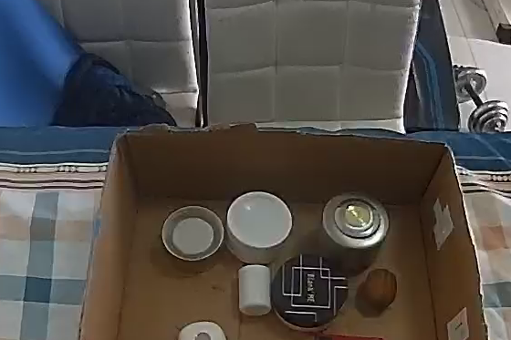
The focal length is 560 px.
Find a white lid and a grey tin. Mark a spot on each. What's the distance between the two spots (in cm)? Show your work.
White lid: at (259, 221), depth ~ 54.8 cm
Grey tin: at (192, 232), depth ~ 55.4 cm
Offset in the image plane ~ 6.7 cm
Depth offset = 55.4 - 54.8 = 0.6 cm
Total distance = sqrt(offset in the image plane**2 + depth offset**2) = sqrt(6.7**2 + 0.6**2) = 6.7 cm
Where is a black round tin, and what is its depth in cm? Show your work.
Pixel: (311, 292)
Opposite edges: (281, 320), (331, 266)
Span in pixels = sqrt((331 - 281)**2 + (320 - 266)**2) = 74 px
Real span ~ 7.2 cm
Depth = focal length * real span / span in pixels = 560 * 7.2 / 74 = 54.5 cm
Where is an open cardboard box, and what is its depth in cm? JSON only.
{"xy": [460, 264], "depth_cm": 47.8}
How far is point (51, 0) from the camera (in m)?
0.96
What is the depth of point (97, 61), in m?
1.03
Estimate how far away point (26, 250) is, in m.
0.57
